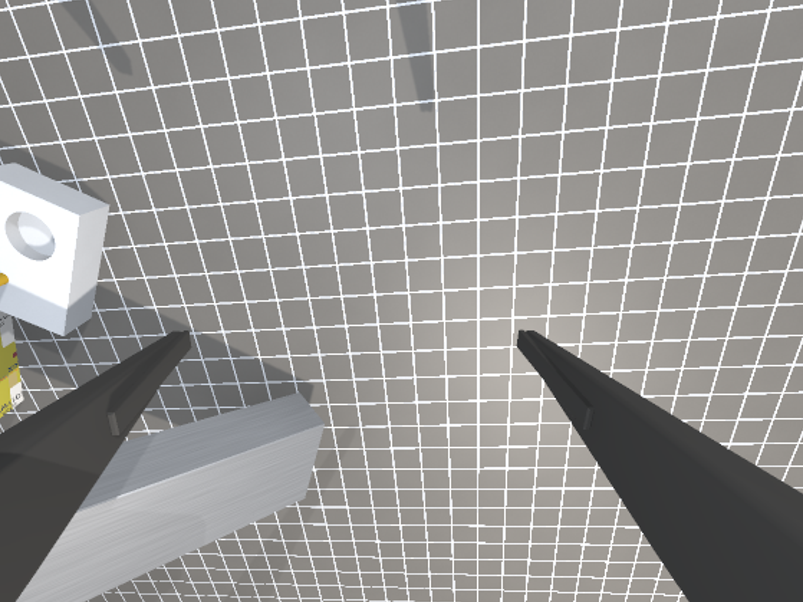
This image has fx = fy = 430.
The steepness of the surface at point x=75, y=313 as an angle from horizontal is 90°.
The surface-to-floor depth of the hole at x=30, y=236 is 0.7 centimetres.
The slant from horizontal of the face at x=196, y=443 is 90°.
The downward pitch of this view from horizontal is 65°.
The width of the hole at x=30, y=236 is 2.1 centimetres.
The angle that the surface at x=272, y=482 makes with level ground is 44°.
